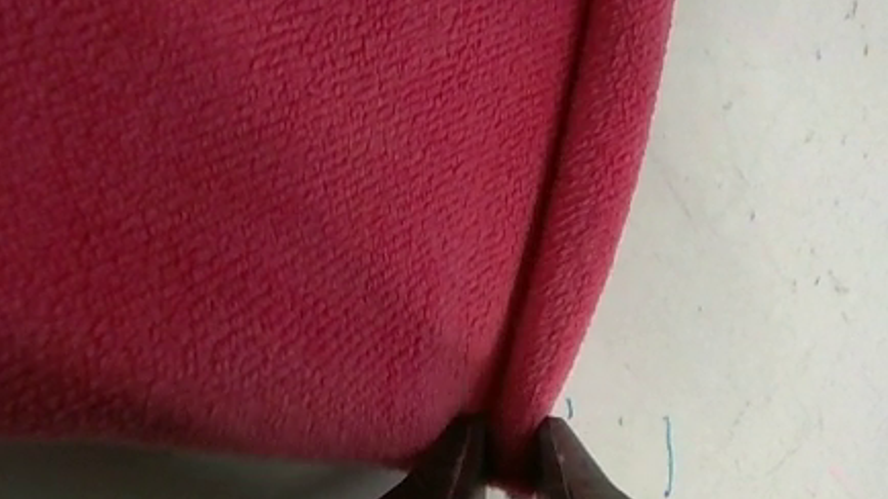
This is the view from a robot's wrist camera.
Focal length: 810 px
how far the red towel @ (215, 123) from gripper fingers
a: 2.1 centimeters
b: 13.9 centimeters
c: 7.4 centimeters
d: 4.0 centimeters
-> c
